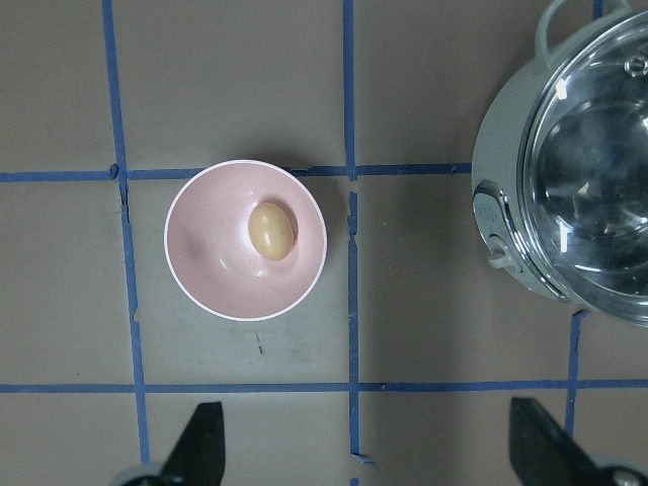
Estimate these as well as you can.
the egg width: 53 millimetres.
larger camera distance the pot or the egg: The egg.
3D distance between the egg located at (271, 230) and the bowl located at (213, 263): 77 millimetres.
